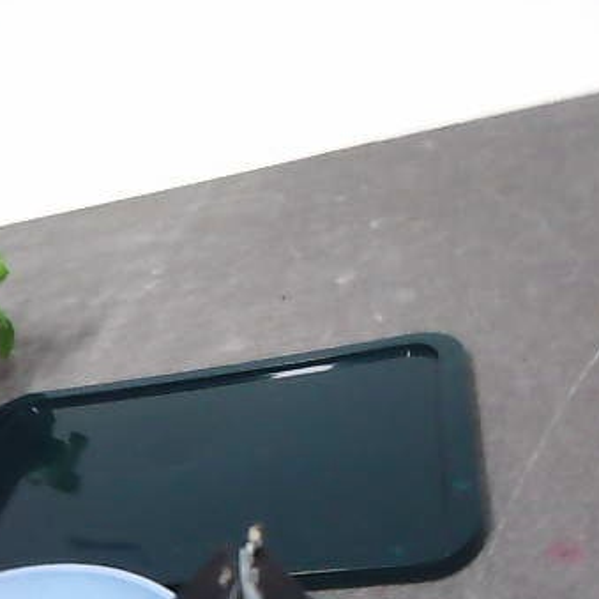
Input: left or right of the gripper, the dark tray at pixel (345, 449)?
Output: Right, no doubt.
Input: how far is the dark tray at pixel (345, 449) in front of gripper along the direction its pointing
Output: 7.9 in or so.
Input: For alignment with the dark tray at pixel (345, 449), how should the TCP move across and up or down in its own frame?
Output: It's 1.8 in right and 2.7 in down.
